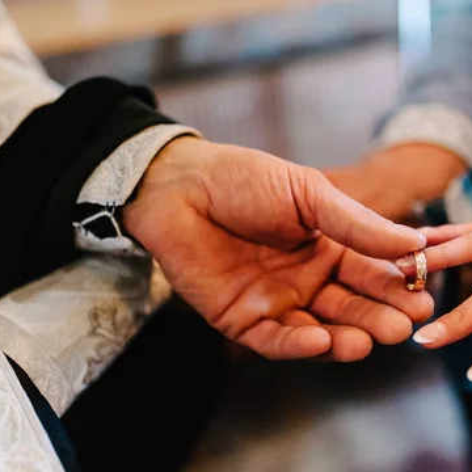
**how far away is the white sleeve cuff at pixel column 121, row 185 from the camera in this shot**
495 millimetres

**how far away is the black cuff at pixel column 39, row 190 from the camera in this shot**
500 millimetres

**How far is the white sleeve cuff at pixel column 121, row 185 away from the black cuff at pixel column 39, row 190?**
43 millimetres

